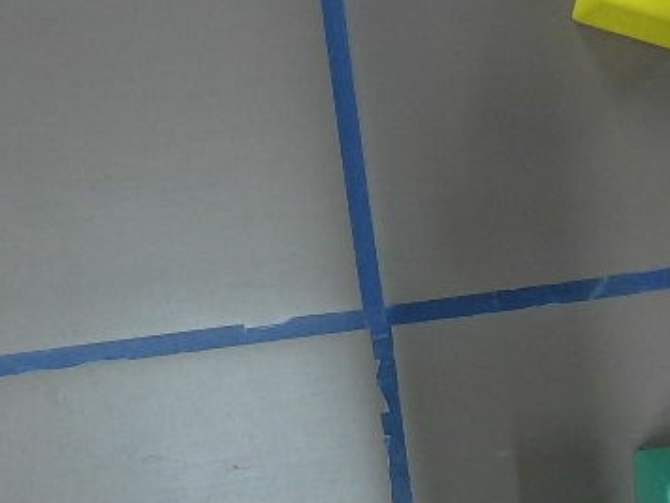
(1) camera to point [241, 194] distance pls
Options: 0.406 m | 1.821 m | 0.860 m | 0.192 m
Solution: 0.406 m
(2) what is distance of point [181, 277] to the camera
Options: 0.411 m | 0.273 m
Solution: 0.411 m
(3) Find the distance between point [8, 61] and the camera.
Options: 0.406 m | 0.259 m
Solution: 0.406 m
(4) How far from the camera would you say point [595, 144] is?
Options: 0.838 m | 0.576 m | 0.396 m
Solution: 0.396 m
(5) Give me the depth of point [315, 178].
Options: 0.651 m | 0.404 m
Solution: 0.404 m
